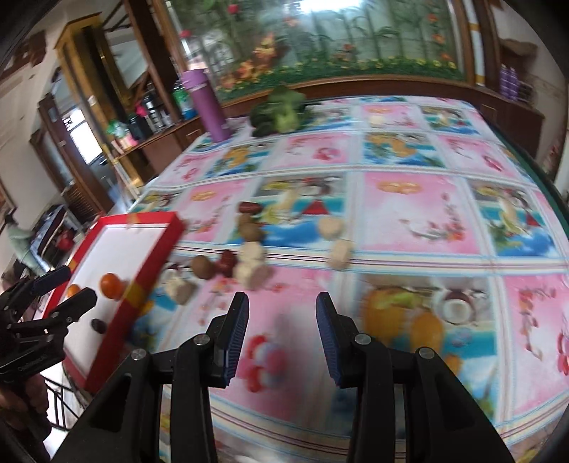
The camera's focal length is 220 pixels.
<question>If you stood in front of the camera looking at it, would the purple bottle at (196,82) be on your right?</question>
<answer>yes</answer>
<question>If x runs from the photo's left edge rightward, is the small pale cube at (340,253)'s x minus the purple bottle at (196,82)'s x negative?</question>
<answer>no</answer>
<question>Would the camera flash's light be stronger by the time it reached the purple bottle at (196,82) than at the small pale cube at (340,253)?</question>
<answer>no</answer>
